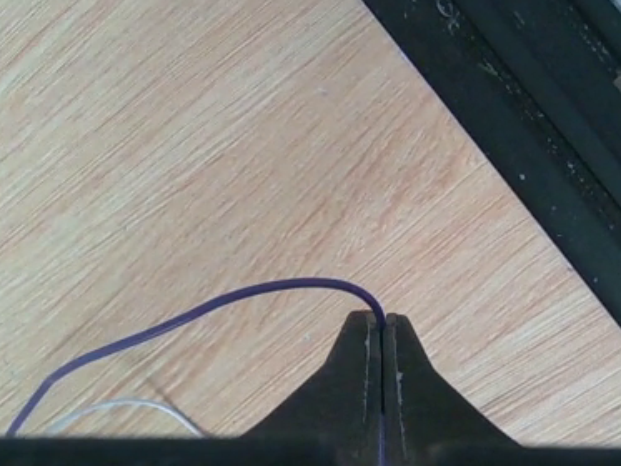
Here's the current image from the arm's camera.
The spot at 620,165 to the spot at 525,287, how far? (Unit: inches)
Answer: Approx. 2.3 inches
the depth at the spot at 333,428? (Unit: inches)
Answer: Approx. 3.2 inches
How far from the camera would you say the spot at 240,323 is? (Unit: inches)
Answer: Approx. 9.9 inches
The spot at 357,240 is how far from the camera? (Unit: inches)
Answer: Approx. 9.3 inches
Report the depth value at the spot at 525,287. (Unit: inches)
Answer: Approx. 8.7 inches
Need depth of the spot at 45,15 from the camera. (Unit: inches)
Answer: Approx. 10.2 inches
